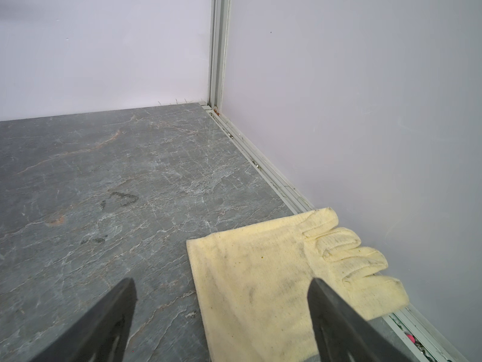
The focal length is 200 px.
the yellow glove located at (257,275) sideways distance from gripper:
0.043 meters to the right.
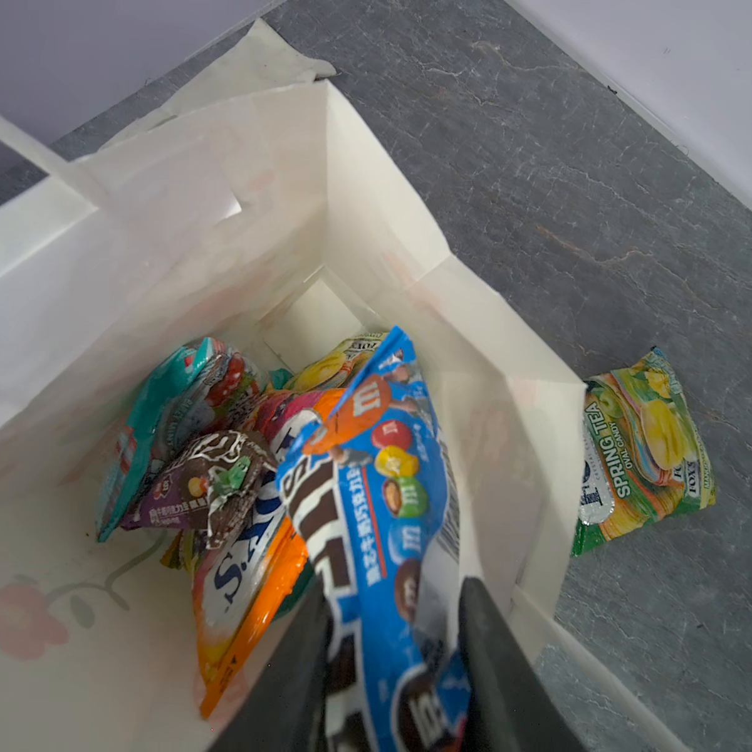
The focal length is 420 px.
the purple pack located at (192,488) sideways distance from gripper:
0.094 meters to the left.
